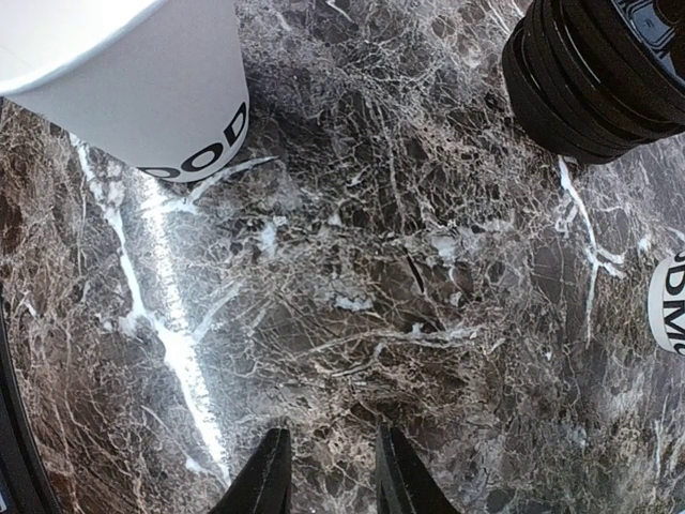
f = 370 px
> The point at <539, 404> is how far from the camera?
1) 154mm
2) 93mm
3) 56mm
1)
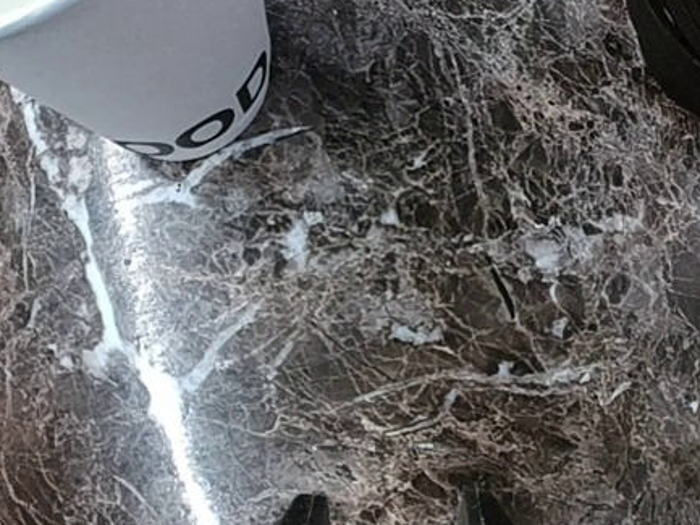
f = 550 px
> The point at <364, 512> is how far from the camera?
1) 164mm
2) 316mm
1)
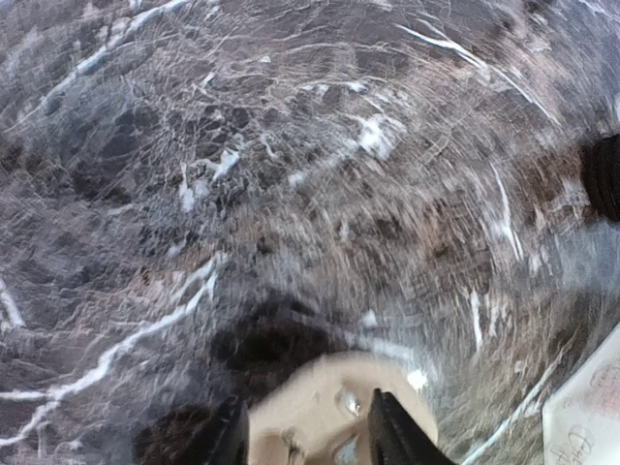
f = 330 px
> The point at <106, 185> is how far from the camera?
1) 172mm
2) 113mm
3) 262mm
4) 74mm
1)
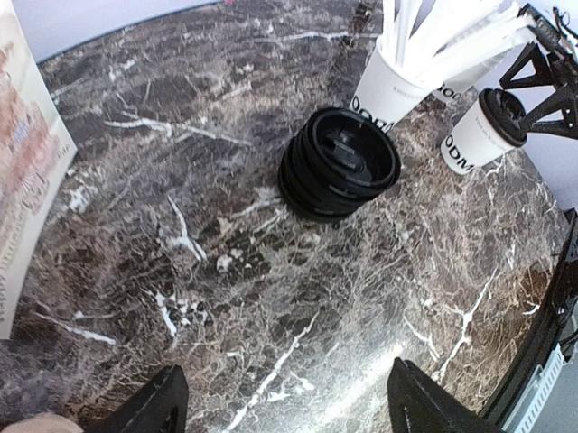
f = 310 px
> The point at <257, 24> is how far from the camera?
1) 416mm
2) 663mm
1)
